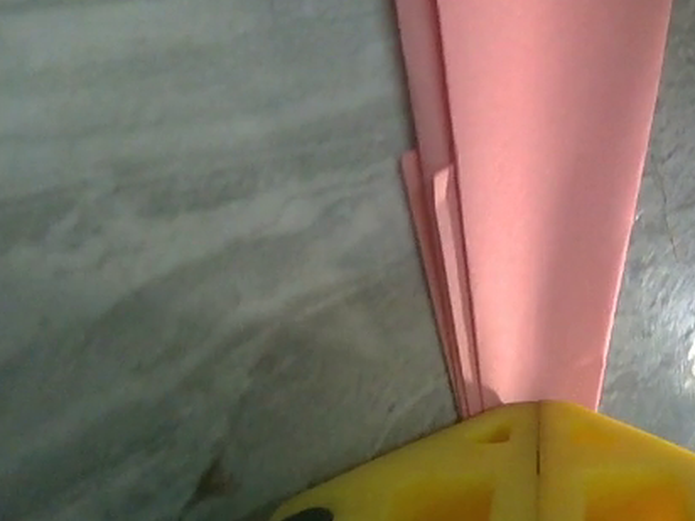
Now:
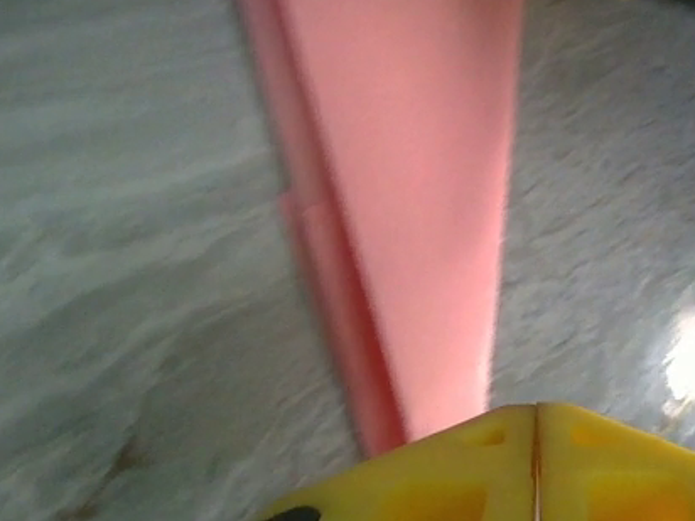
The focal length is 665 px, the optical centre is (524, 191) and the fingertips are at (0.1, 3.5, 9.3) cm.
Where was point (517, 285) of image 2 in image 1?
[648, 268]
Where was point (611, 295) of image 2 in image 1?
out of view
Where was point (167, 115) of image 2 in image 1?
[276, 35]
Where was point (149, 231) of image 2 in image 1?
[246, 191]
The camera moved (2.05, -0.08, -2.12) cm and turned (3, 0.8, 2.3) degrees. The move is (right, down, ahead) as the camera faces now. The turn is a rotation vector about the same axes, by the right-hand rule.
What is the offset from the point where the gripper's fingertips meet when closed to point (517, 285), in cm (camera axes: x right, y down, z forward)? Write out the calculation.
Same point in image 1: (648, 268)
Lens distortion: small
Without the rotation = (648, 268) rotated by (-3, -0.8, -2.3) degrees = (643, 298)
Parallax in x = 643 - 517 = 126 px
Pixels from centre = 643 - 524 = 119 px
Depth = (focal length · move right - pixels from centre · move ahead) / parallax = (665 · 2.05 - 119 · (-2.12)) / 126 = (1363.25 - (-252.28)) / 126 = 1615.53 / 126 = 12.8 cm
Right of the camera = (x - centre x) · depth / focal length = (517 - 524) · 12.8 / 665 = -0.1 cm
Down from the camera = (y - centre y) · depth / focal length = (285 - 191) · 12.8 / 665 = 1.8 cm
From the fingertips = (right, down, depth) - fingertips = (-0.1, 1.8, 12.8) - (0.1, 3.5, 9.3) = (-0.2, -1.7, 3.5) cm
Would closing now pinch that exact spot? no
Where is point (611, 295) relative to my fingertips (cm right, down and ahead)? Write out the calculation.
Same point in image 1: out of view, so can't triangulate
Estimated depth ≈ 15.0 cm
Right of the camera = (x - centre x) · depth / focal length = (611 - 524) · 15.0 / 665 = 2.0 cm
Down from the camera = (y - centre y) · depth / focal length = (295 - 191) · 15.0 / 665 = 2.3 cm
From the fingertips = (right, down, depth) - fingertips = (2.0, 2.3, 15.0) - (0.1, 3.5, 9.3) = (1.9, -1.2, 5.7) cm
Would closing now pinch that exact spot? no
